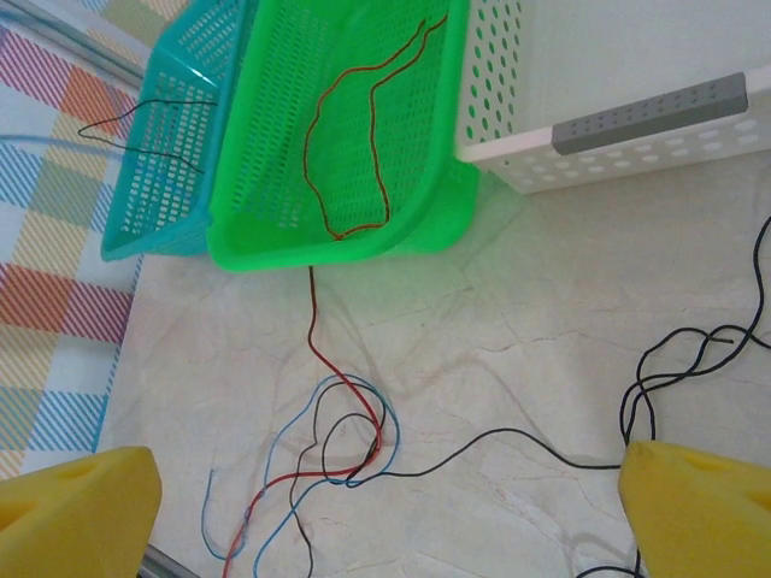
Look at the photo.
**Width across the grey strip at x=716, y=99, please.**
1.5 cm

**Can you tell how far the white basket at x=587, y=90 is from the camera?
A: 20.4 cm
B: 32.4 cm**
B

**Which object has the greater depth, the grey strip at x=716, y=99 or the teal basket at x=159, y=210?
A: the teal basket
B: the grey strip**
A

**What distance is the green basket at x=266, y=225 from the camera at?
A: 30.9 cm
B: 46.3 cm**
B

